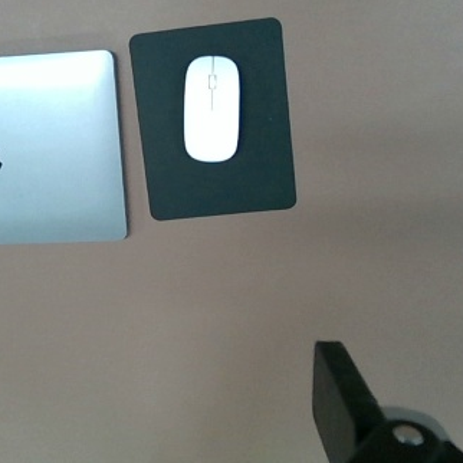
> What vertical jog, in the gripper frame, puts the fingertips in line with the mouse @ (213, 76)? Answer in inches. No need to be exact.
up: 4 in
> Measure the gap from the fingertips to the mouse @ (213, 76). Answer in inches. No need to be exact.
roughly 18 in
